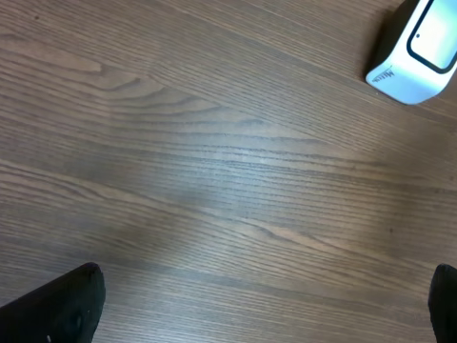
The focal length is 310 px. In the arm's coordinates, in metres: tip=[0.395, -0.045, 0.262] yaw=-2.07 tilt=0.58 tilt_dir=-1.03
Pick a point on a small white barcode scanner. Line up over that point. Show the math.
Small white barcode scanner: at (434, 27)
Where the gripper would land: (189, 209)
Gap right in the image ≈ 0.273 m
Gap up in the image ≈ 0.216 m
Image right, in the arm's axes = (cos(yaw), sin(yaw)) = (cos(-2.07), sin(-2.07)) = (-0.479, -0.878)
Image up, in the arm's axes = (-sin(yaw), cos(yaw)) = (0.878, -0.479)
Move = gap right * image right + gap up * image up = 0.273 * (-0.479, -0.878) + 0.216 * (0.878, -0.479) = (0.059, -0.343) m
New position = tip + move = (0.395, -0.045) + (0.059, -0.343) = (0.454, -0.388) m
Distance to move = sqrt(0.059^2 + (-0.343)^2) = 0.348 m
Lined up before the move (within 0.02 m)? 0.348 >= 0.02, so no
